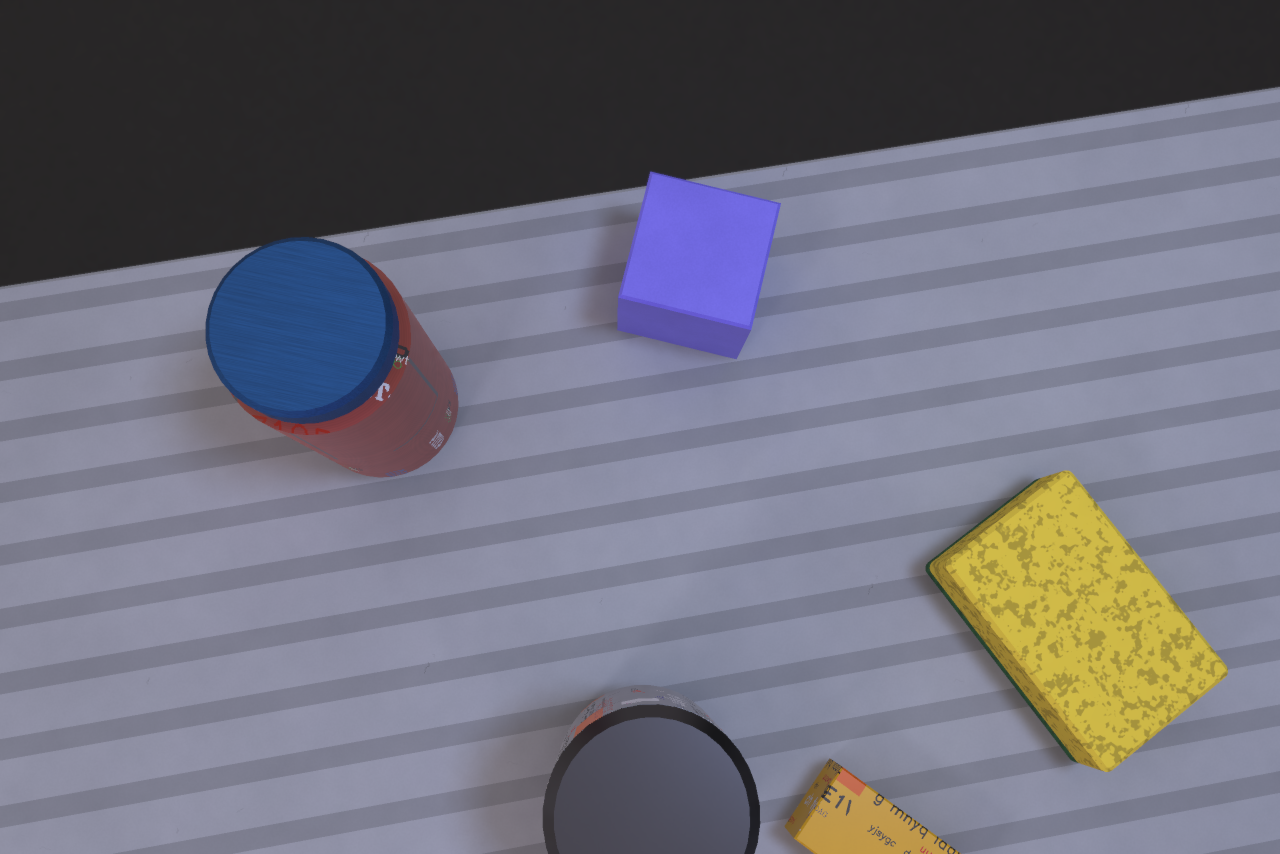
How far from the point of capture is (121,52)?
1392 mm

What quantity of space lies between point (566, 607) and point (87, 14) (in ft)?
4.17

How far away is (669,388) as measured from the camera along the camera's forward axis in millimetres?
510

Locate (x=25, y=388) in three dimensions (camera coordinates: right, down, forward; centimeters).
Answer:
(-27.7, -1.7, 50.2)

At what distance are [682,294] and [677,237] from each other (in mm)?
25

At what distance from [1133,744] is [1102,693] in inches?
0.92

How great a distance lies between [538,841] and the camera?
47.6 cm

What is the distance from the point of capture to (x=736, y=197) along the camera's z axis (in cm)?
46.6

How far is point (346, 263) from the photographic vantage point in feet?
1.20

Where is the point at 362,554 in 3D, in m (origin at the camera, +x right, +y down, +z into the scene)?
(-0.123, 0.057, 0.494)

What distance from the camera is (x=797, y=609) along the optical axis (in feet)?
1.62

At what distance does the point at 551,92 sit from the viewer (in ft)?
4.59

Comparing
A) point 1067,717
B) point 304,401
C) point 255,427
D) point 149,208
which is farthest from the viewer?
point 149,208

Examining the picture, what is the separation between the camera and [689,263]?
0.46 meters

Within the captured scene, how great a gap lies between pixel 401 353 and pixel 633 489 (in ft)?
0.51

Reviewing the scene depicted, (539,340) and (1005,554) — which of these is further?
(539,340)

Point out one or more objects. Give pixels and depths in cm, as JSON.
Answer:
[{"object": "block", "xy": [696, 265], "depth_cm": 46.1}, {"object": "can", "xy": [649, 781], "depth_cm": 37.5}]

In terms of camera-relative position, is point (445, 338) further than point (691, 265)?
Yes
